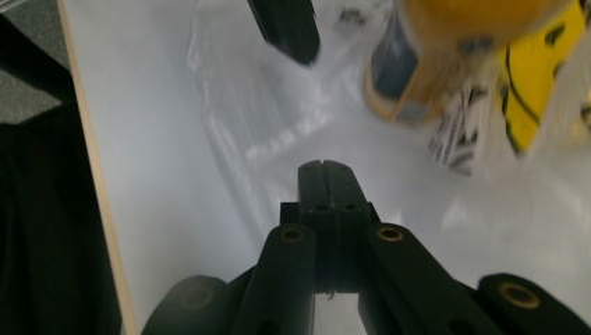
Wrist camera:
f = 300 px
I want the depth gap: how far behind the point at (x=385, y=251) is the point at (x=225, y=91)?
Roughly 0.170 meters.
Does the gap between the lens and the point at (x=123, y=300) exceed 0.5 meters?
no
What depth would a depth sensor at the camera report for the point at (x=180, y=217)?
Close to 0.226 meters.
